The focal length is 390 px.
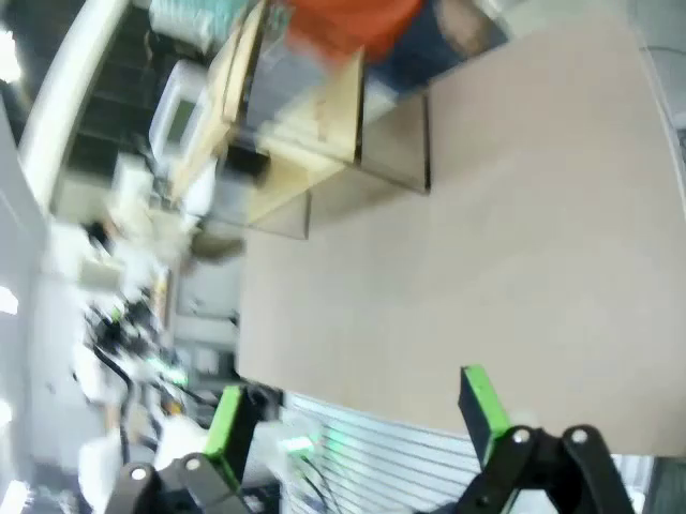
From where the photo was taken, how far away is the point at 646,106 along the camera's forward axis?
0.332m

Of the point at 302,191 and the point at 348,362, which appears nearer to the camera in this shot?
the point at 302,191

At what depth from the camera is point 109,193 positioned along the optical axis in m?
5.376

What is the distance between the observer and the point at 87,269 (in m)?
5.086

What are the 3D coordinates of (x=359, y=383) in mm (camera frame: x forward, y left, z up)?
(694, -30, -223)

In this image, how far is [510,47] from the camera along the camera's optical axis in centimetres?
51.2

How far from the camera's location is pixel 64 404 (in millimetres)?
4580

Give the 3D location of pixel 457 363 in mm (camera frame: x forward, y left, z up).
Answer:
(525, -164, -143)

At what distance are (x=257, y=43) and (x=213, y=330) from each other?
307.3 cm

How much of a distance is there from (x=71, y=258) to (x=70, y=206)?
0.834 m

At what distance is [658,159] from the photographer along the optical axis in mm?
322

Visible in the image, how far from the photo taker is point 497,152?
20.44 inches

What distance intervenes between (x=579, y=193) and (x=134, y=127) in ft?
21.880

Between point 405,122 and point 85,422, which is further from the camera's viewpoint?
point 85,422

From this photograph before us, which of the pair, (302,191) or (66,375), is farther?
(66,375)

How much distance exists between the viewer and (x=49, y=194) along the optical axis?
14.818ft

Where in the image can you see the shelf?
(291, 119)

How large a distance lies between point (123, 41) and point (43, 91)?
5.573 ft
